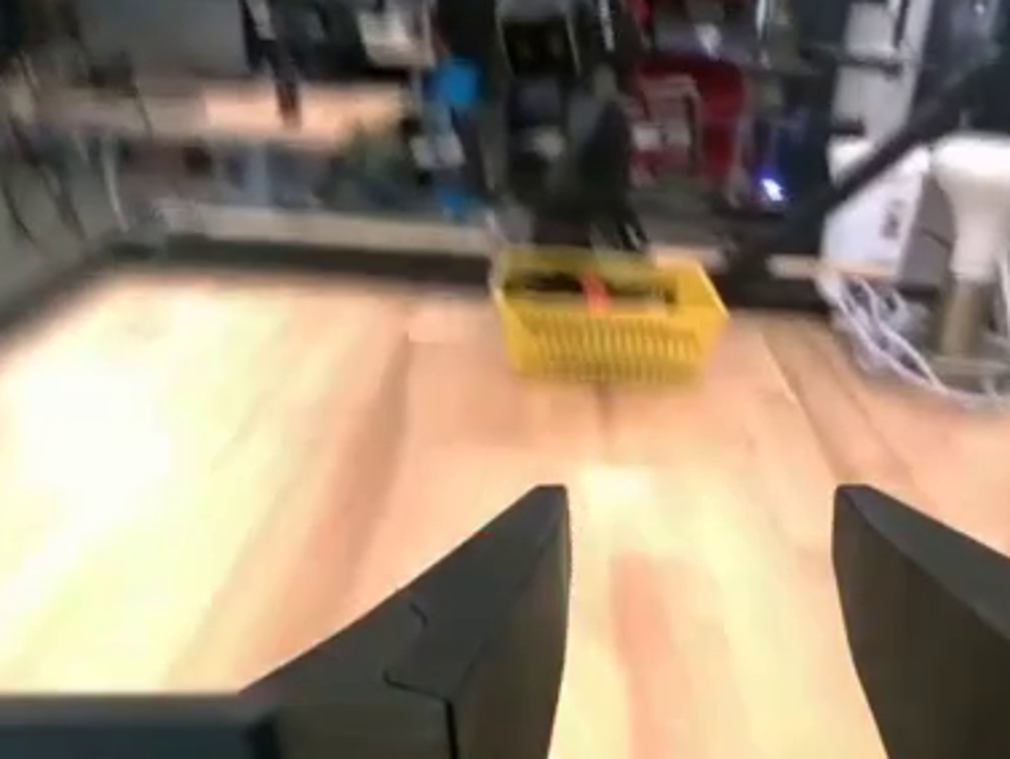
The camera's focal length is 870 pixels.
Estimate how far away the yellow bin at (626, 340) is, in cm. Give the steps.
Physical span ≈ 14.7 cm
Opposite edges: (500, 315), (725, 315)
Apparent span = 725 − 500 = 225 px
Distance = focal length × physical span ÷ apparent span = 870 × 14.7 ÷ 225 = 56.8 cm
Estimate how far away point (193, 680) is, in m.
0.310
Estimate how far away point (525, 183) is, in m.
0.532
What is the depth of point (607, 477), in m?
0.475
